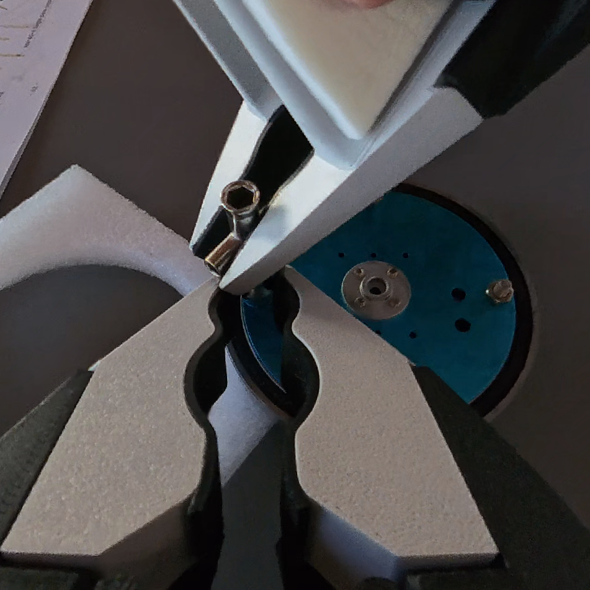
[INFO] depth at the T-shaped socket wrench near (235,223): 121 millimeters.
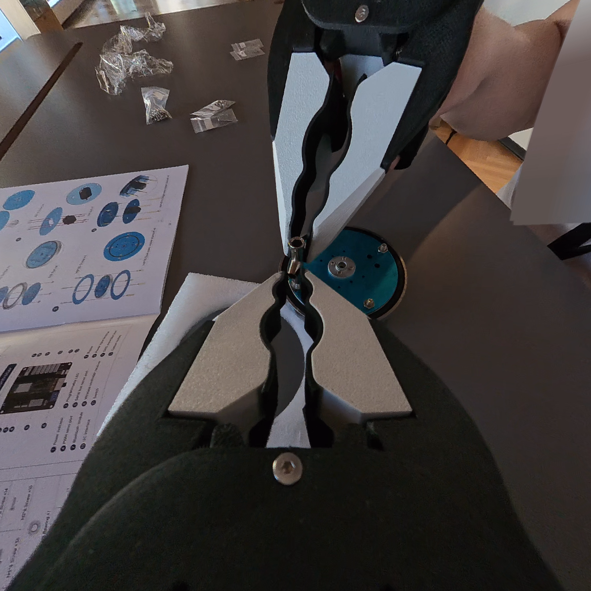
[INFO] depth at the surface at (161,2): 4820 millimeters.
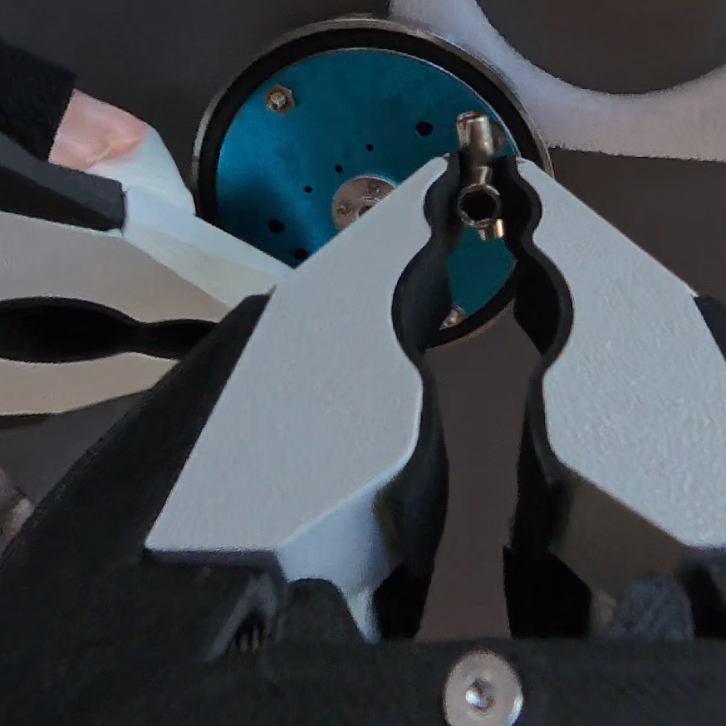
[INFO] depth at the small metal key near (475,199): 129 millimeters.
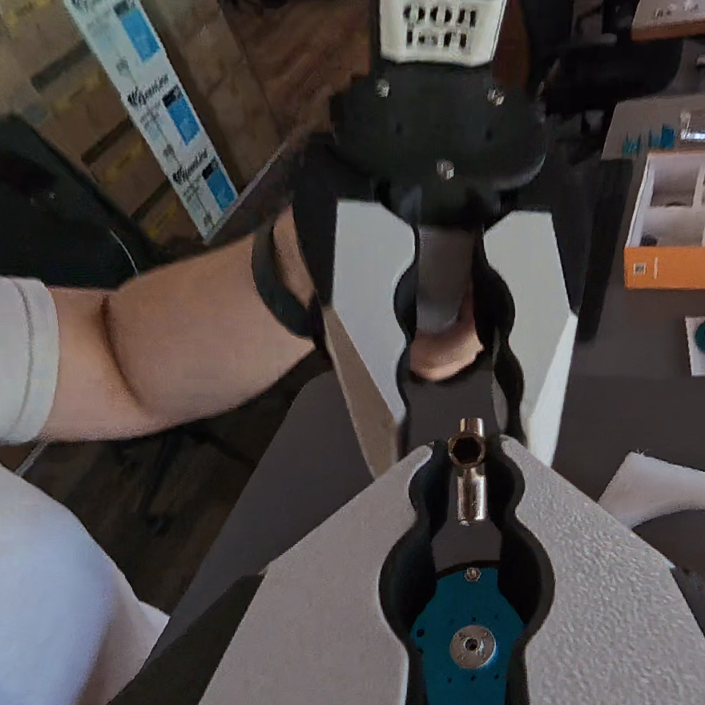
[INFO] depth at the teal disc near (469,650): 250 millimeters.
